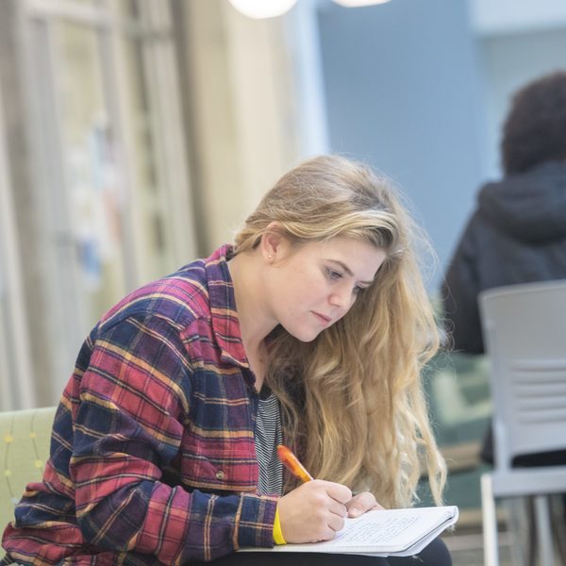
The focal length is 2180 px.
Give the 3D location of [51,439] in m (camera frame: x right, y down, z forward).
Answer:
(-0.32, 0.22, 3.05)

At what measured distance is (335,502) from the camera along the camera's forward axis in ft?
9.35

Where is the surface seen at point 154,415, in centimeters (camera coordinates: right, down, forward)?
(-17, 17, 285)

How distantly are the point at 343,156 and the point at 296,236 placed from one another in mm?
431

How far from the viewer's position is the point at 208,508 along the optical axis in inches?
112

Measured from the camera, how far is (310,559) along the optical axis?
109 inches

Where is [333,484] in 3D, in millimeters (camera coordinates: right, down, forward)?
(67, 268, 2898)

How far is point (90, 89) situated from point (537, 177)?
14.3 feet

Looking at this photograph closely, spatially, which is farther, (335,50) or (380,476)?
(335,50)

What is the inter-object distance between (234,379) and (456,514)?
368 mm

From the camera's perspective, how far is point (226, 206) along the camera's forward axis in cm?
1180

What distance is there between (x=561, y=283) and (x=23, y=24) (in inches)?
149

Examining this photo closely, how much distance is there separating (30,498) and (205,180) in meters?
8.87

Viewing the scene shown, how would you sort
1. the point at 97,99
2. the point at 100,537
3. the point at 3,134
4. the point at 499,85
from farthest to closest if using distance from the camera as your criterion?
the point at 499,85
the point at 97,99
the point at 3,134
the point at 100,537

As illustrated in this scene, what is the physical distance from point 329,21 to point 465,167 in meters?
1.15

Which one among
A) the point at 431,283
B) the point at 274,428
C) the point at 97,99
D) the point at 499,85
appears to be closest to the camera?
the point at 274,428

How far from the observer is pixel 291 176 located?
3.30 m

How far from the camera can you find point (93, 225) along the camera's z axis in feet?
32.4

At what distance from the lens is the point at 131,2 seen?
1138 centimetres

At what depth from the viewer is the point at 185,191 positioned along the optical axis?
39.0ft

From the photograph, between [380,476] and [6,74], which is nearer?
[380,476]

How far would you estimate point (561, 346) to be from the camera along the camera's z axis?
529cm
